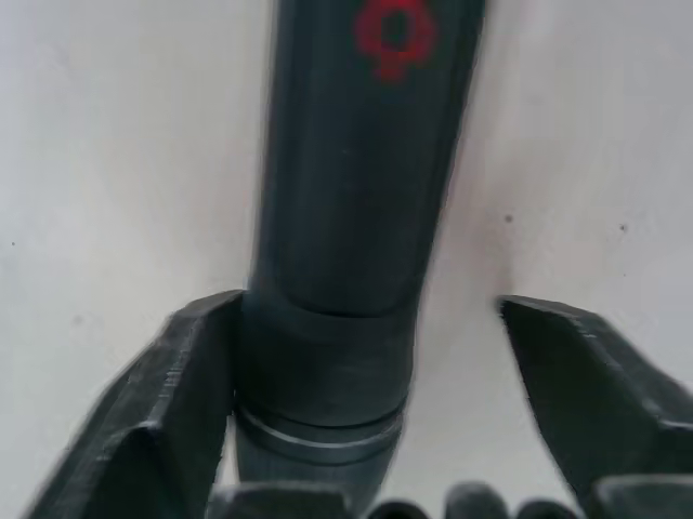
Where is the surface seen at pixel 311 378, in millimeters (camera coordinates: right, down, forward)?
(-7, 24, 80)

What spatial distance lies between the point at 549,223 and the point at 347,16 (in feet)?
0.20

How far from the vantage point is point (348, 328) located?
7.8cm

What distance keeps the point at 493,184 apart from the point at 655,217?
37 mm

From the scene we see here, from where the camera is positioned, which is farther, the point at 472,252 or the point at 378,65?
the point at 472,252

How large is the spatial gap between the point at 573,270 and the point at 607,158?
26 millimetres

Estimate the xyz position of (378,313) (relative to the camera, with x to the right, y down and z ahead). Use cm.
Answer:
(0.6, 1.1, 7.9)

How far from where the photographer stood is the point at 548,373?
83 millimetres

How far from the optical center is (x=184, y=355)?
0.07m

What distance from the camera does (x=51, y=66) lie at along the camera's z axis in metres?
0.09

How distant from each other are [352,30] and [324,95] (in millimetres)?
10

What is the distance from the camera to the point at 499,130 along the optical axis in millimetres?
87

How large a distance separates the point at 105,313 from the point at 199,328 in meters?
0.05

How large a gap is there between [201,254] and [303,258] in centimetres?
3.4

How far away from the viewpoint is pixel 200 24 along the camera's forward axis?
80mm

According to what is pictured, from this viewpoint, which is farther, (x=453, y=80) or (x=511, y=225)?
(x=511, y=225)

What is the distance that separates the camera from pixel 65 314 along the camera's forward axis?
0.11 meters

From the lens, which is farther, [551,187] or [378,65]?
[551,187]

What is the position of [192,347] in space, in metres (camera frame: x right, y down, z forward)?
(-0.026, 0.015, 0.070)

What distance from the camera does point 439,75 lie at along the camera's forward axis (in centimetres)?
6.8

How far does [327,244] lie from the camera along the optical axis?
73mm
